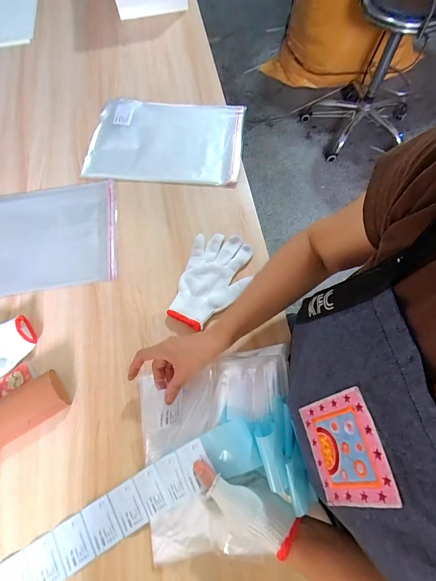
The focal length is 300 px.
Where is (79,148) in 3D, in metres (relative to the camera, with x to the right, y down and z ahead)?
(-0.338, -0.347, 0.733)

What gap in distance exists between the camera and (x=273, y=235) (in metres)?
1.571

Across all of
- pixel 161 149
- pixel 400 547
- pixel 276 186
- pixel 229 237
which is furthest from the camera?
pixel 276 186

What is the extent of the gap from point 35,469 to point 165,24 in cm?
104.0

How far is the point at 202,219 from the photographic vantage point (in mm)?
609

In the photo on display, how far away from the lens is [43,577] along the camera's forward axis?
0.394 meters

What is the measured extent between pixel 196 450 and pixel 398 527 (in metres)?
0.251

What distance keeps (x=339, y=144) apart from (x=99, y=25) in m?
1.327

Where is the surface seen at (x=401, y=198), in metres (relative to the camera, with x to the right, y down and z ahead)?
(0.149, -0.075, 0.244)

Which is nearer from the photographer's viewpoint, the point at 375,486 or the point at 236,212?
the point at 375,486

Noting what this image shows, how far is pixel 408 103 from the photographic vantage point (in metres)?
1.803

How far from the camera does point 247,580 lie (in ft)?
1.280

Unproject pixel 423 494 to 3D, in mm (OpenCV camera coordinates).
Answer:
(133, 133, 195)

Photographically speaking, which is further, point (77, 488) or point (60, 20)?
point (60, 20)

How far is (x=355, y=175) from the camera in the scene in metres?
1.694

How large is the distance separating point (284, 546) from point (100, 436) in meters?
0.292

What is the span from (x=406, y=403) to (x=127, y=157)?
671 mm

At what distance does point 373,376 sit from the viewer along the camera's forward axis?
23.5cm

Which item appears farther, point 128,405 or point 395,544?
point 128,405

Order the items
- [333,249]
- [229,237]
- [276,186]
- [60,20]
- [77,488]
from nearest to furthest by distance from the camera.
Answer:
[333,249], [77,488], [229,237], [60,20], [276,186]

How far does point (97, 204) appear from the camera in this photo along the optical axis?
2.043ft

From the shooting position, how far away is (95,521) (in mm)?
417

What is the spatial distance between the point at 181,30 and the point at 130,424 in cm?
95.5
